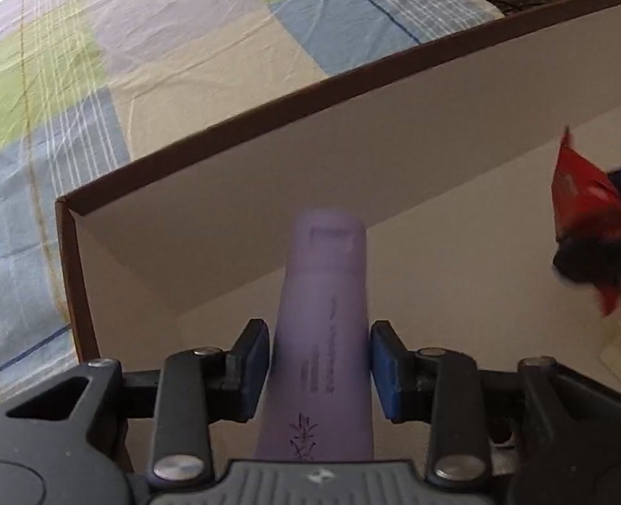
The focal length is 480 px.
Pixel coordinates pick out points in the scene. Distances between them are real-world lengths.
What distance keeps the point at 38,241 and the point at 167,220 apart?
0.160 m

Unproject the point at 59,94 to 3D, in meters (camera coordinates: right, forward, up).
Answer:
(-0.204, 0.335, 0.124)

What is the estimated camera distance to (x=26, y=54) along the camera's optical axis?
36.8 cm

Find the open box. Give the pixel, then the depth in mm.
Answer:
(265,112), 155 mm

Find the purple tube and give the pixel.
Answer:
(323,292)

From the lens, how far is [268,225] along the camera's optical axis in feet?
0.679

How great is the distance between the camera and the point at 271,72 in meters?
0.318

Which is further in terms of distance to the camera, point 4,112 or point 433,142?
point 4,112

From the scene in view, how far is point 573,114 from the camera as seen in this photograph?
24.8 cm

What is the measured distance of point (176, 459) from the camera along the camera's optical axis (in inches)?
2.57

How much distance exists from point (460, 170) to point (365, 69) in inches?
4.24

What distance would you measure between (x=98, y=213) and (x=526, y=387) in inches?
5.52

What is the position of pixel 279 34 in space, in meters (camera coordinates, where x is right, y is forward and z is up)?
(-0.024, 0.335, 0.164)

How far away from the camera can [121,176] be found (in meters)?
0.151

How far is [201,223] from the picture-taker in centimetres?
18.6

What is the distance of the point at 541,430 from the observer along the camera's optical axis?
7.1 cm

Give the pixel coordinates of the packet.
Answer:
(587, 197)

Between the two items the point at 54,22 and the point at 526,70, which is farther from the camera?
the point at 54,22

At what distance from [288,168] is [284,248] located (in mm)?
61

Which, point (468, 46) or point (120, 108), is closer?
point (468, 46)
